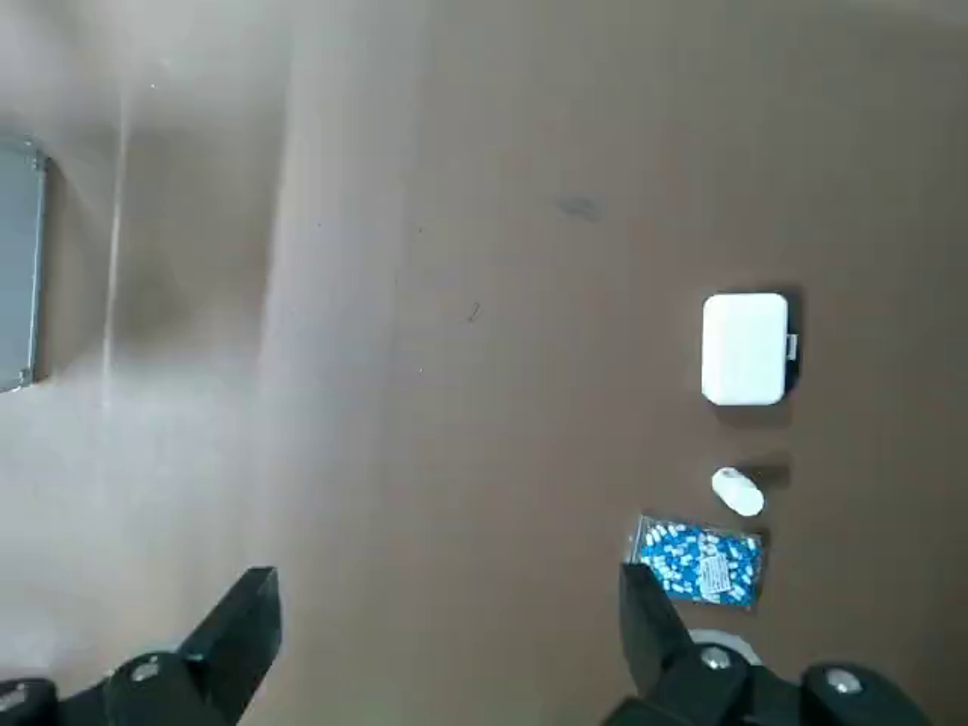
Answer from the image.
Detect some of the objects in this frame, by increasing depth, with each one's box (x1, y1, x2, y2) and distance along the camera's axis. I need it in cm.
1. gray metal box: [0, 138, 45, 392], 55.6 cm
2. white round object: [711, 467, 765, 517], 57.4 cm
3. blue patterned packet: [629, 516, 764, 610], 61.5 cm

